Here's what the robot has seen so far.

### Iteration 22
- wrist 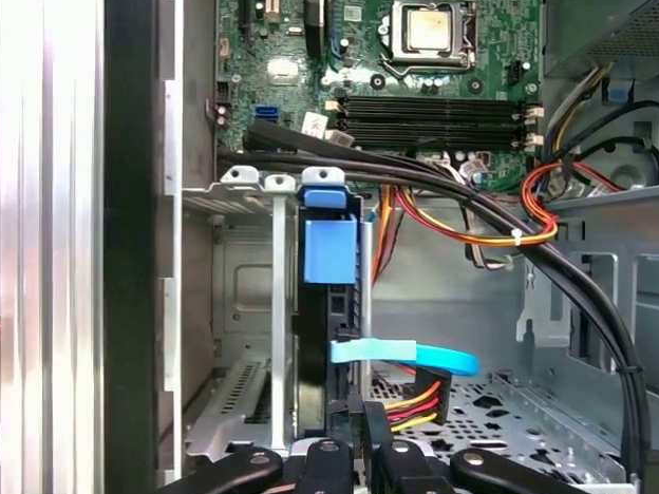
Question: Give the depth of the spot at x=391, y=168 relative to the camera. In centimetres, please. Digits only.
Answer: 24.8


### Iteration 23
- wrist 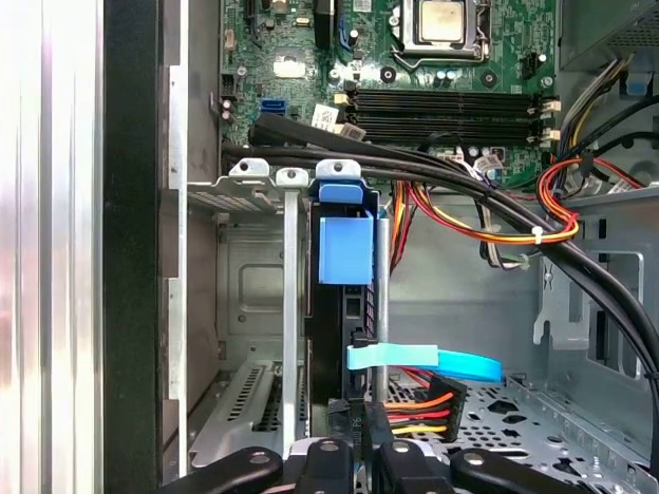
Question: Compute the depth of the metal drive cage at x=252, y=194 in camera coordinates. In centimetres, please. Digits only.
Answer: 20.3

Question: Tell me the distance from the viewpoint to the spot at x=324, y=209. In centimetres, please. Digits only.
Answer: 16.5

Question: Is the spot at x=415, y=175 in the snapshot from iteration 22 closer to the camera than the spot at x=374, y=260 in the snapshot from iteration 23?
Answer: no


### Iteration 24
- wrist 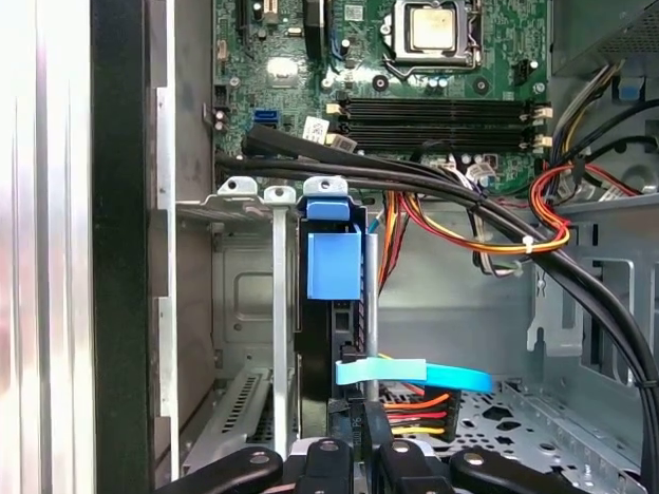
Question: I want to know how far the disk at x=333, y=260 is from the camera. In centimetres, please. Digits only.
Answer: 16.3

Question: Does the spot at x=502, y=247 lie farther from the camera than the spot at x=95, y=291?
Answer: yes

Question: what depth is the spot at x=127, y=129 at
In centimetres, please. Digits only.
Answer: 14.5

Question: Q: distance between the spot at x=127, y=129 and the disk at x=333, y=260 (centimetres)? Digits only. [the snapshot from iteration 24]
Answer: 8.7

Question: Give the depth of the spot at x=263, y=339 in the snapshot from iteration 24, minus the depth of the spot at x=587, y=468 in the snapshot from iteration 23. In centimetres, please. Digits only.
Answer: 11.7

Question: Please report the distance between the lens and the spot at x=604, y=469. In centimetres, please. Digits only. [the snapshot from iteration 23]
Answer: 19.8

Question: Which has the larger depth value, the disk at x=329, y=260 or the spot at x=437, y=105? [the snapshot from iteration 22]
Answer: spot at x=437, y=105

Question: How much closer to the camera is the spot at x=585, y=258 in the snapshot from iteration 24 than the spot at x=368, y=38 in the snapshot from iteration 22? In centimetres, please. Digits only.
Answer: 4.8

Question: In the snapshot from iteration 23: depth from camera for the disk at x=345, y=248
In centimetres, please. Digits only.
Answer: 16.2

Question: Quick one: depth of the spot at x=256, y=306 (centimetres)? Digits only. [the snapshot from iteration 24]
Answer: 31.7

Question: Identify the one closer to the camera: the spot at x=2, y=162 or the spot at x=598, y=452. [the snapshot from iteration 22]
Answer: spot at x=598, y=452

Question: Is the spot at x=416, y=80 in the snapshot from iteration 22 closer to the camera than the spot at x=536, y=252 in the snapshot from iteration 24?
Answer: no

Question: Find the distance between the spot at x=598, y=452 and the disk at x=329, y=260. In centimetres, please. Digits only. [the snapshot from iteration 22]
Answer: 16.7

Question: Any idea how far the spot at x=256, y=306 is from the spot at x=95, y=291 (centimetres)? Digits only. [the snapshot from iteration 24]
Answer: 17.7

